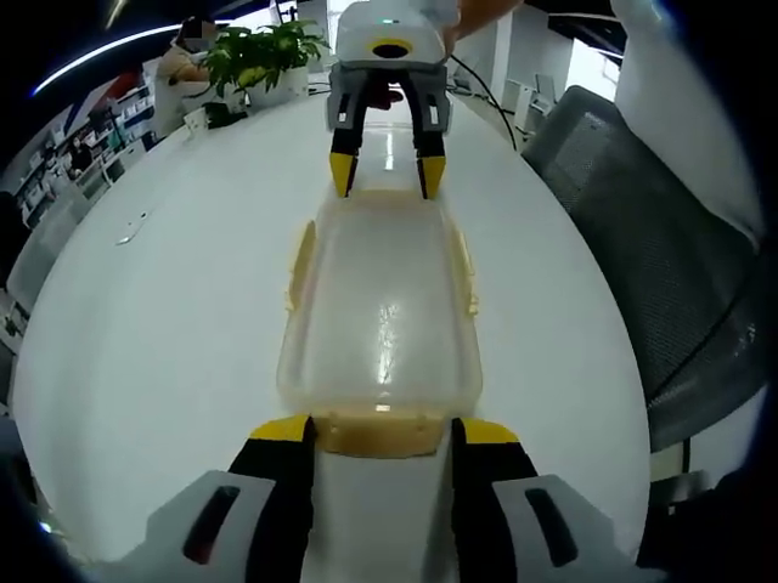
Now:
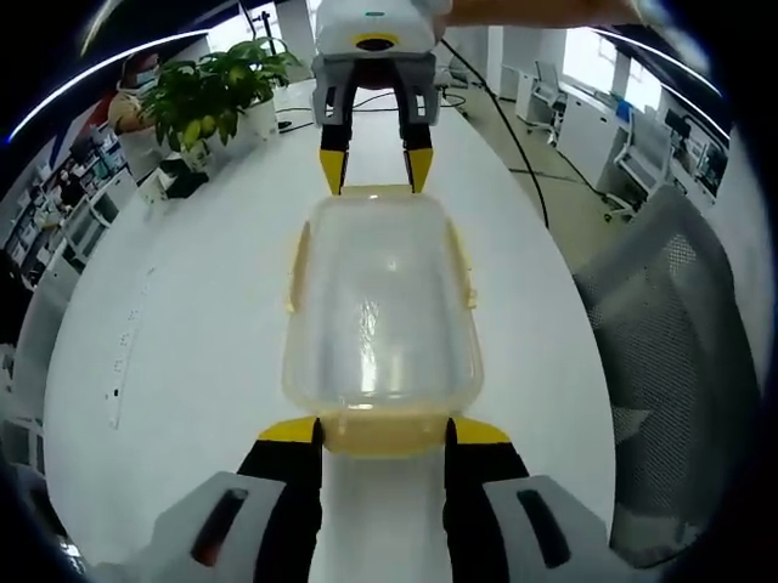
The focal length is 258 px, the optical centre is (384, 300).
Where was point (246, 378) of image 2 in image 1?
[282, 169]
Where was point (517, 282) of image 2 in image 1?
[476, 146]
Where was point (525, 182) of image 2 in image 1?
hidden
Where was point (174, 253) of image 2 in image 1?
[221, 144]
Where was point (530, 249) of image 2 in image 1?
[488, 140]
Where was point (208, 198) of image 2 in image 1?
[250, 122]
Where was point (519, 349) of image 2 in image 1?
[478, 165]
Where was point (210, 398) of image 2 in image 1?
[247, 183]
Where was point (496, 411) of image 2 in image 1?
[464, 181]
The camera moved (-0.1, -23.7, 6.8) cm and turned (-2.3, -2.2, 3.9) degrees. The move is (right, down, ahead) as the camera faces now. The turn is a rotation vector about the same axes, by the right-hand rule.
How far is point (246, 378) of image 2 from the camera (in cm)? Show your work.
Same point in image 1: (282, 169)
Lens distortion: too large to triangulate
Depth by eye: about 20.4 cm
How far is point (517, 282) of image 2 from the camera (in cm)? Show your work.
Same point in image 1: (476, 146)
Lens distortion: too large to triangulate
Depth by eye: about 24.0 cm
